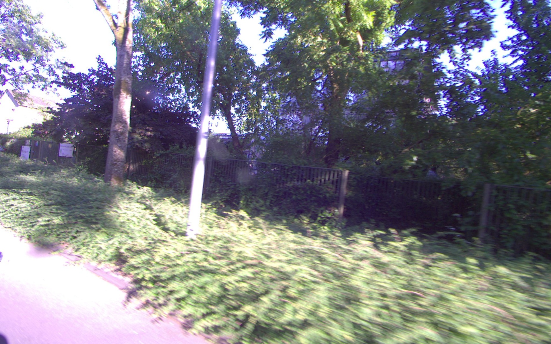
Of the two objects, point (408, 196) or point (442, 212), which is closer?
point (442, 212)

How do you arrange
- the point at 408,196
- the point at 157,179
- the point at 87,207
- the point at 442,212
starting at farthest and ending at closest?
1. the point at 157,179
2. the point at 408,196
3. the point at 442,212
4. the point at 87,207

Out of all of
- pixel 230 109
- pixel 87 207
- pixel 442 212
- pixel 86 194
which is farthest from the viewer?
pixel 230 109

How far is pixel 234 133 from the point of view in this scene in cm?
1459

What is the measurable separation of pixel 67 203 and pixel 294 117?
7412 mm

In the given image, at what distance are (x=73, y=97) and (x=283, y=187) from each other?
1351 cm

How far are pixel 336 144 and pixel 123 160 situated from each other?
10144 millimetres

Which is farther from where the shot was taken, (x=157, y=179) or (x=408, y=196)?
(x=157, y=179)

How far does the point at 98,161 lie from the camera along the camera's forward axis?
1433 cm

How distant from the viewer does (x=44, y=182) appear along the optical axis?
22.1ft

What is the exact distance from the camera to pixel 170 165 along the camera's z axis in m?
11.6

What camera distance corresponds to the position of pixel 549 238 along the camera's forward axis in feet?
18.7

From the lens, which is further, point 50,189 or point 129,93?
point 129,93

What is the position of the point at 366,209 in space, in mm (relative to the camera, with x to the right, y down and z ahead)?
(2976, 960, 9383)

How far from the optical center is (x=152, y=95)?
1522 centimetres

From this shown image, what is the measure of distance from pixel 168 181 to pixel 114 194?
6756mm

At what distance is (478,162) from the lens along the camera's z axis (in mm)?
6591

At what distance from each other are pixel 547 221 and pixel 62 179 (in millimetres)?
11156

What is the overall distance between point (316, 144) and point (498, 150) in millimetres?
6720

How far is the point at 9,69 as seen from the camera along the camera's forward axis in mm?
18889

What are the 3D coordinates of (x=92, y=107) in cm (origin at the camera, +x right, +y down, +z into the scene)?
(-858, -324, 1315)

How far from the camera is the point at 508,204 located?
5.96 m

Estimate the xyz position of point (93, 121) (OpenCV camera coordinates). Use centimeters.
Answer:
(-904, -278, 1395)
